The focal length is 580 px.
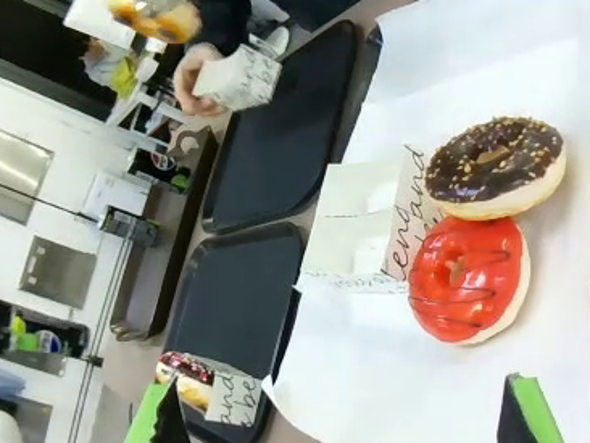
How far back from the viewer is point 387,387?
403 millimetres

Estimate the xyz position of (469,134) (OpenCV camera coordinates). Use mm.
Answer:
(121, -60, 388)

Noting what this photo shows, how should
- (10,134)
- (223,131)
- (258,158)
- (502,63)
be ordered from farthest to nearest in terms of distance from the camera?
(10,134)
(223,131)
(258,158)
(502,63)

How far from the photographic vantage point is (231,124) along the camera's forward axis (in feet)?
3.148

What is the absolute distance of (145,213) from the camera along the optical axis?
3.999 ft

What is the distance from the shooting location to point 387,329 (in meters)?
0.429

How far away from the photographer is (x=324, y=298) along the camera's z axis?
49.7 centimetres

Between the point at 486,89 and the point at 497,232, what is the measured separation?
0.141m

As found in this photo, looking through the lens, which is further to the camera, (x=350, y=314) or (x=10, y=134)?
(x=10, y=134)

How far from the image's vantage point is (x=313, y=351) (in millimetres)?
486

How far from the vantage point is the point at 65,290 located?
13.691ft

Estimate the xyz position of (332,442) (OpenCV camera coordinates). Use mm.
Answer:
(27, 164, 413)

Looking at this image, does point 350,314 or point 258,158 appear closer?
point 350,314

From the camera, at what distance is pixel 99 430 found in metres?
4.103

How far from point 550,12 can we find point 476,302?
232mm

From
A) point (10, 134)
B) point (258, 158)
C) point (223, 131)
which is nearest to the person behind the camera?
point (258, 158)

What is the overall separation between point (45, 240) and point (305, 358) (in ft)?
13.343

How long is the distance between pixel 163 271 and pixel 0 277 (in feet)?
11.557

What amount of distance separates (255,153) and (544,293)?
566 mm

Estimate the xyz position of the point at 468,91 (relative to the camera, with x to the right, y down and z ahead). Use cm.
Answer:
(14.0, -10.7, 45.2)

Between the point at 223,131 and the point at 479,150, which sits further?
the point at 223,131

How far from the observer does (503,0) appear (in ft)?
1.469

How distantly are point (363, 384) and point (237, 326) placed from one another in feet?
0.949
